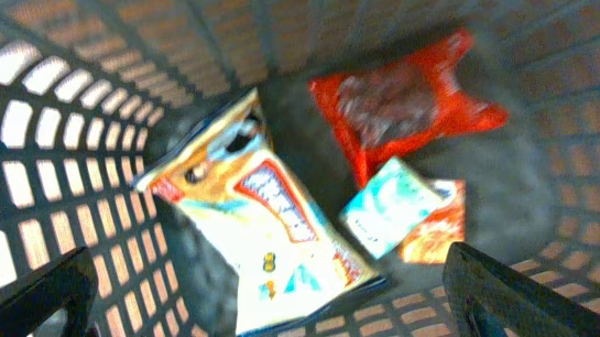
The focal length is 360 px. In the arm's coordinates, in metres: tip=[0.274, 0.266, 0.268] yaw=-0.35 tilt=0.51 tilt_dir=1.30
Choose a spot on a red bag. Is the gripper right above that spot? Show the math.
Red bag: at (397, 105)
Where the gripper would land: (281, 192)
Offset right in the picture ≈ 0.096 m
Offset up in the picture ≈ 0.072 m
Picture right, in the arm's axes = (cos(yaw), sin(yaw)) = (cos(-0.35), sin(-0.35)) = (0.939, -0.343)
Picture up, in the arm's axes = (-sin(yaw), cos(yaw)) = (0.343, 0.939)
Move = offset right * picture right + offset up * picture up = 0.096 * (0.939, -0.343) + 0.072 * (0.343, 0.939) = (0.115, 0.035) m
Goal = tip + move = (0.274, 0.266) + (0.115, 0.035) = (0.389, 0.301) m
Length of the move = sqrt(0.115^2 + 0.035^2) = 0.120 m
Lined up (within 0.02 m)? 0.120 >= 0.02, so no
